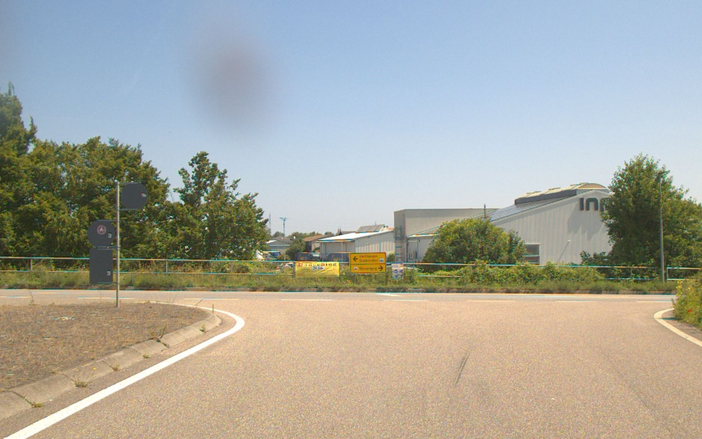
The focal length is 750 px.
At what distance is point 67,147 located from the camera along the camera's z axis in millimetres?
40529

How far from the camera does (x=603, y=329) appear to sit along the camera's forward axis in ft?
45.2

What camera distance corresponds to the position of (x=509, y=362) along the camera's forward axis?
31.2 feet

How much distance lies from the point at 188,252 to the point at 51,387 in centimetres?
3266

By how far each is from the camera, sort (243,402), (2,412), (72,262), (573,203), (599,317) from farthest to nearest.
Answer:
(573,203) > (72,262) > (599,317) > (243,402) > (2,412)

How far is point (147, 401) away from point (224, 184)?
33.4 meters

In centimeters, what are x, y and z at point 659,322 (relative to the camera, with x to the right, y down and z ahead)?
(644, 205, 1552)

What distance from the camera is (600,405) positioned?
23.0 feet

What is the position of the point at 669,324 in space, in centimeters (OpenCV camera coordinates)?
(642, 201, 1498)

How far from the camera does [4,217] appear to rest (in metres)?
35.3

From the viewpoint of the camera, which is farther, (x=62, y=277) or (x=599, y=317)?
(x=62, y=277)

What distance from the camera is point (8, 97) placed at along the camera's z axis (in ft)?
127

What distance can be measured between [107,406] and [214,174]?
107 feet

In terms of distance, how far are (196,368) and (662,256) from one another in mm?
36051

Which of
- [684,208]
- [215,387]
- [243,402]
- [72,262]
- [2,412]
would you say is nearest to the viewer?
[2,412]

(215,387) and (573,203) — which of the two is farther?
(573,203)

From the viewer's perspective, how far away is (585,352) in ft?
34.8

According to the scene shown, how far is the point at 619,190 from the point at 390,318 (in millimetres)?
28738

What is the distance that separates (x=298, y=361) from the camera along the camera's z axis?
9792mm

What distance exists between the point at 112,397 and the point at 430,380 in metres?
3.33

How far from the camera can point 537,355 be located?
10152 mm

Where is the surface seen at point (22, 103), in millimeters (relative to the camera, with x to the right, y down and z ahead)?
(-16827, -5655, 38989)

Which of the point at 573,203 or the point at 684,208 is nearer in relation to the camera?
the point at 684,208
